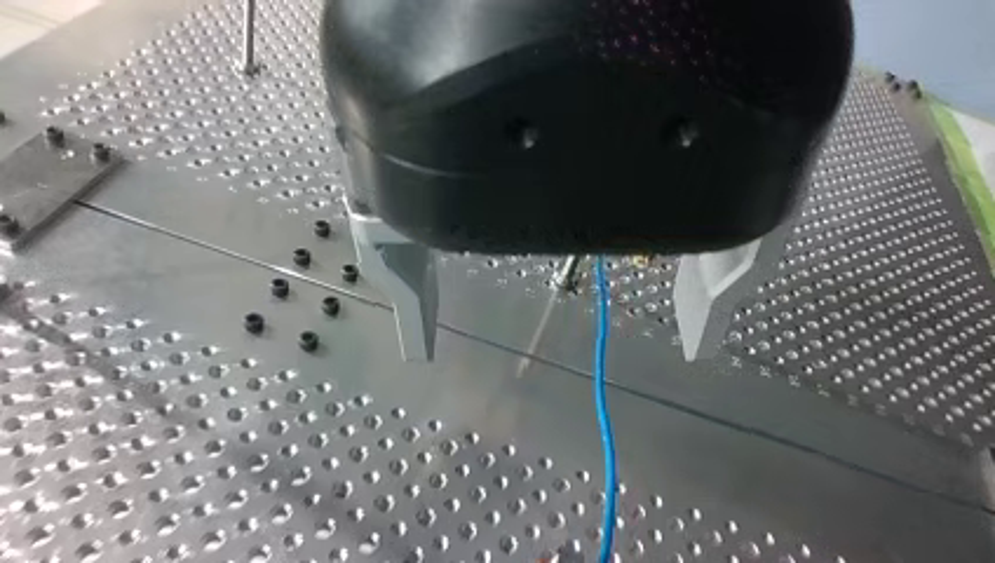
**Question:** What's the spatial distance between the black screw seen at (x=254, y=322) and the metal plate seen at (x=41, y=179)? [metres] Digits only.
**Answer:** 0.163

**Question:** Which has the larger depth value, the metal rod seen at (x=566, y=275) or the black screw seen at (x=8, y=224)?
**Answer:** metal rod

